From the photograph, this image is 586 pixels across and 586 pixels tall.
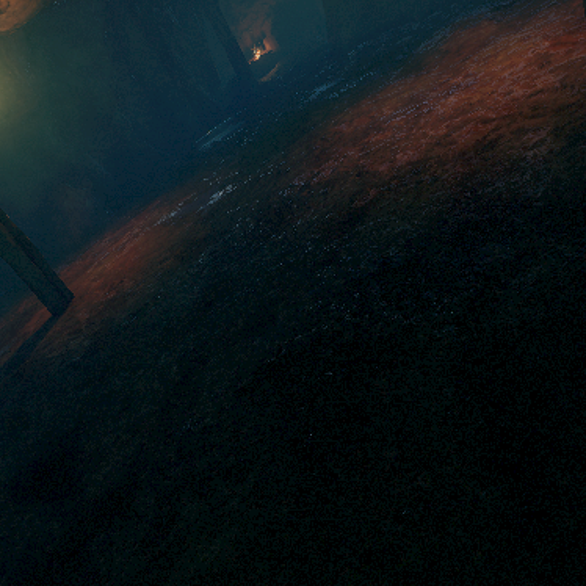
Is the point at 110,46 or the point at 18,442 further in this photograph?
the point at 110,46

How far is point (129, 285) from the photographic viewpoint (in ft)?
25.6

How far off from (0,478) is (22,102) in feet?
36.9

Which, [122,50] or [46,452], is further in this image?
[122,50]

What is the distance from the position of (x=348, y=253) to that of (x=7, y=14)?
9.64m

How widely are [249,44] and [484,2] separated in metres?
15.9

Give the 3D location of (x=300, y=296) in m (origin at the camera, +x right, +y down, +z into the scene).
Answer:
(0.04, 0.06, 4.62)

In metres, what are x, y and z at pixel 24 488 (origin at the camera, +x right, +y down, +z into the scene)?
(-2.52, 1.83, 4.26)

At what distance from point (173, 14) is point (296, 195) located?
542 inches

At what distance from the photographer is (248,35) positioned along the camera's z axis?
24796 millimetres

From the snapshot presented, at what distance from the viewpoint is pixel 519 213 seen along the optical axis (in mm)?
4330

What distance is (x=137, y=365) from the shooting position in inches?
207

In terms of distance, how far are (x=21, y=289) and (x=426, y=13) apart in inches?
483

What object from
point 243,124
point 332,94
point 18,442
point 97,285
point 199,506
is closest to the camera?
point 199,506

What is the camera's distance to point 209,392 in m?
4.14

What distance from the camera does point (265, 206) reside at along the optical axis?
24.4 ft

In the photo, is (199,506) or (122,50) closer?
(199,506)

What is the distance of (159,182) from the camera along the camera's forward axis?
14.2m

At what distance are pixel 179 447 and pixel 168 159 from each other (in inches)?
537

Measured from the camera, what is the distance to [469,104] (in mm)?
6728

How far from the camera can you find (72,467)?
4.19 metres

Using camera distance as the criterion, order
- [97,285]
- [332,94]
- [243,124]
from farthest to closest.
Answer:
[243,124], [332,94], [97,285]

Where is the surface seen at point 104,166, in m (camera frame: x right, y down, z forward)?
(-5.77, -3.72, 15.17)
